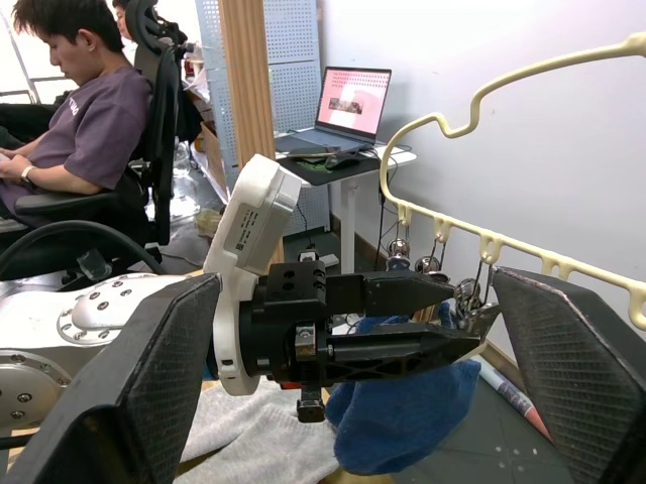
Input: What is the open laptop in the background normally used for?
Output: It is normally used for computing tasks such as writing, browsing and running software.
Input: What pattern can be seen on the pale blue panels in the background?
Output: The panels are covered with a regular grid of small holes.
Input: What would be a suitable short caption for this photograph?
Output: Robotic gripper beside a hanging clip rack
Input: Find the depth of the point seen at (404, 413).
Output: ~262 millimeters
